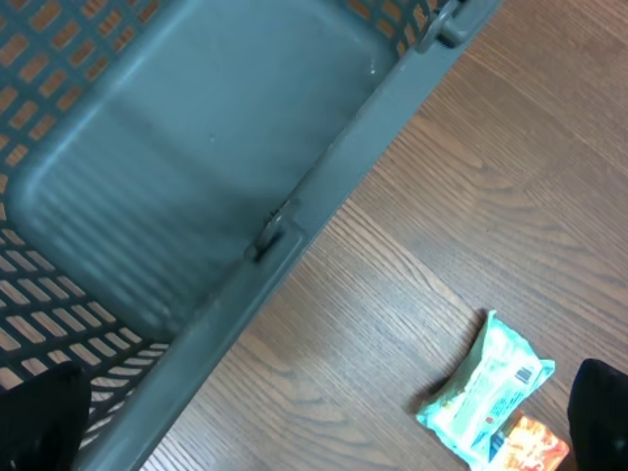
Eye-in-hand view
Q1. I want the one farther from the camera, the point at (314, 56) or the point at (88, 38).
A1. the point at (314, 56)

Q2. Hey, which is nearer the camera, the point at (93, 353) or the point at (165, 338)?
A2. the point at (93, 353)

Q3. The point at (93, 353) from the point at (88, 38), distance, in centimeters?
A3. 26.2 centimetres

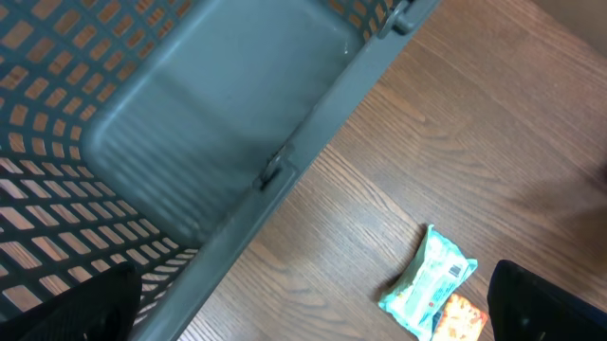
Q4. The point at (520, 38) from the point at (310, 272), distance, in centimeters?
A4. 46.1 centimetres

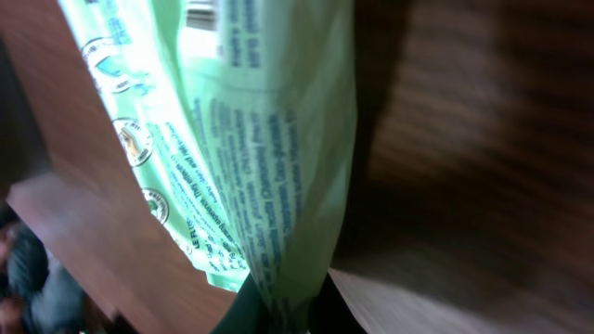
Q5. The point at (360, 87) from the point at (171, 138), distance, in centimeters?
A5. 6.9 centimetres

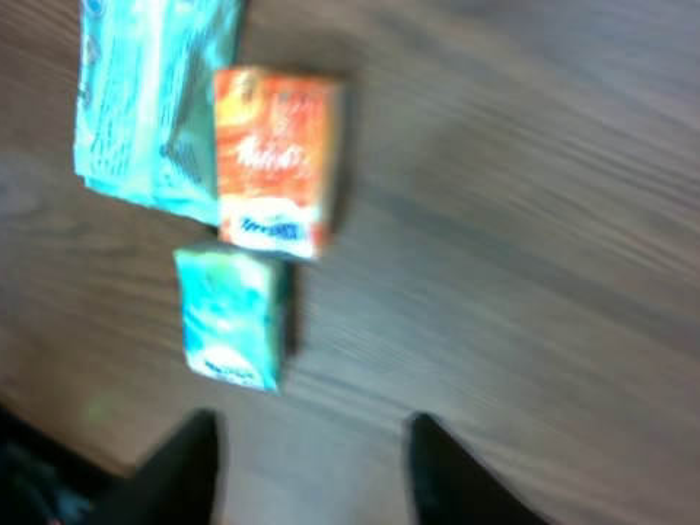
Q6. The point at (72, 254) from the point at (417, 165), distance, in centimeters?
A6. 21.7 centimetres

